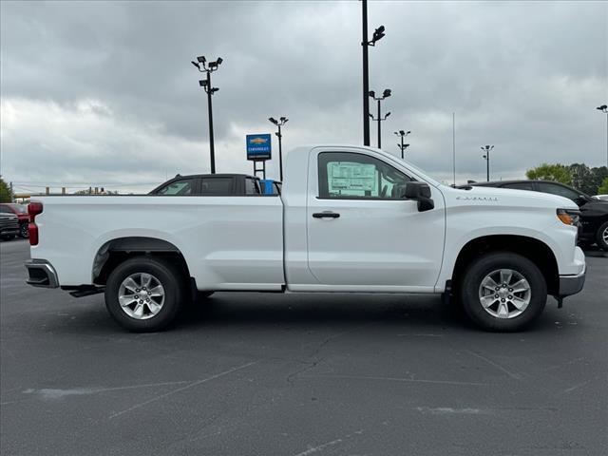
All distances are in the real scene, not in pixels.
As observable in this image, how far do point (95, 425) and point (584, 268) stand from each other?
4974mm

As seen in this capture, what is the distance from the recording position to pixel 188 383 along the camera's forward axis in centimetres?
399

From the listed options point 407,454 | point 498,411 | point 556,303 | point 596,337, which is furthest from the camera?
point 556,303

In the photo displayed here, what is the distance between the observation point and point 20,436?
3172mm

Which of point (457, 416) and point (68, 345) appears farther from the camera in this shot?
point (68, 345)

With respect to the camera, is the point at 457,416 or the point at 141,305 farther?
the point at 141,305

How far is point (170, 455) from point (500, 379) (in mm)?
2619

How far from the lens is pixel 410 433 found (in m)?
3.09

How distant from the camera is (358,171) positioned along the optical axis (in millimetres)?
5473

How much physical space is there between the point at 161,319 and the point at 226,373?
1.62 meters

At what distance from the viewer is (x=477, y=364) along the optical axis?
14.1 feet

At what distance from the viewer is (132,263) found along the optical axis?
5.52 metres

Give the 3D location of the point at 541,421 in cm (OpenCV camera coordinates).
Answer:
(158, 128, 322)

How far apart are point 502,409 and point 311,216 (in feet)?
8.79

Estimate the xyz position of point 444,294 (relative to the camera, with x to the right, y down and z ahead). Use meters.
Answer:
(1.53, 0.73, 5.32)

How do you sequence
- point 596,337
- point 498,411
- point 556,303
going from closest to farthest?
1. point 498,411
2. point 596,337
3. point 556,303

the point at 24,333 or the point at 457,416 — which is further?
the point at 24,333

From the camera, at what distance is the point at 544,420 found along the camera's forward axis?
3232 millimetres

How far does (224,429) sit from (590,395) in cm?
269

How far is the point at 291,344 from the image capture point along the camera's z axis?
5.02 metres

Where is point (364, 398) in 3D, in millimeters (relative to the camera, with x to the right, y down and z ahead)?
(451, 1274, 3627)

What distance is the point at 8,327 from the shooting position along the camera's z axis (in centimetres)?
596

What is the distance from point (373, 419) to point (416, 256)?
229cm
